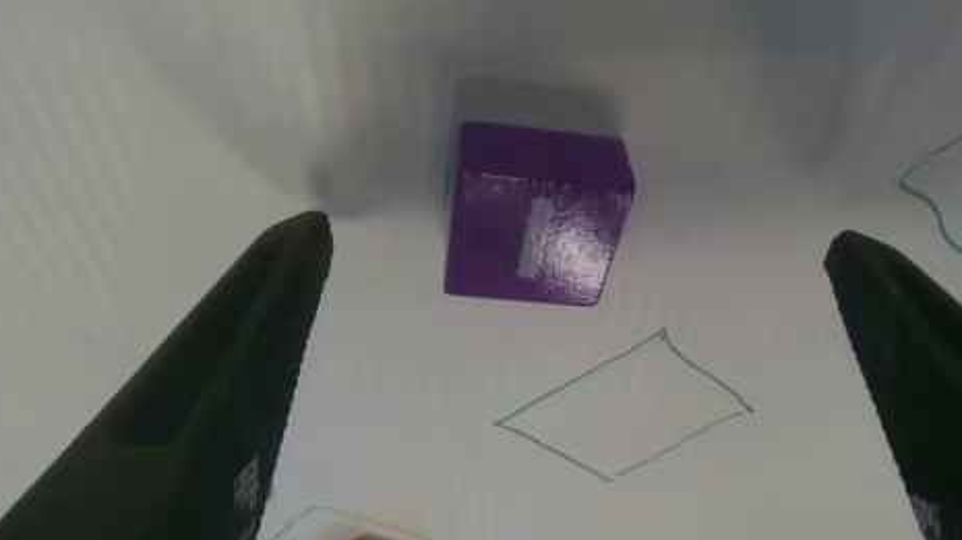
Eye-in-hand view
If the camera swivels sideways, in which direction, right or left, does the square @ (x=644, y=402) get centred before it is lost?
Answer: right
A robot ignoring depth compares the image sizes of the square and the block @ (x=543, y=183). Would it underestimate or overestimate the true size of the square relative to the block @ (x=543, y=183)?
Answer: underestimate
Which edge of the photo, left or right, is the square nearer to?
Answer: right
Towing the block @ (x=543, y=183) and the square away from the lens together, is the block @ (x=543, y=183) the trailing one?
Answer: yes
